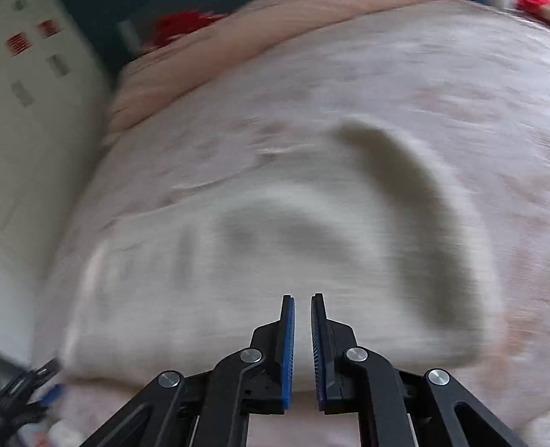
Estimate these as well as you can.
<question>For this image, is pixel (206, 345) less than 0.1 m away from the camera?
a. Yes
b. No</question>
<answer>b</answer>
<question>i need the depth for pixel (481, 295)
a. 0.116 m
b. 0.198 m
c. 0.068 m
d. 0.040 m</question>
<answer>a</answer>
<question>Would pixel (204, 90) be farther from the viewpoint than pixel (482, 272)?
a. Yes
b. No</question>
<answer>a</answer>
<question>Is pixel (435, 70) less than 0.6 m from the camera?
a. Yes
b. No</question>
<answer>a</answer>
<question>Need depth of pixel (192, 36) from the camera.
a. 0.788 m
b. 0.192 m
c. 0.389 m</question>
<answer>a</answer>
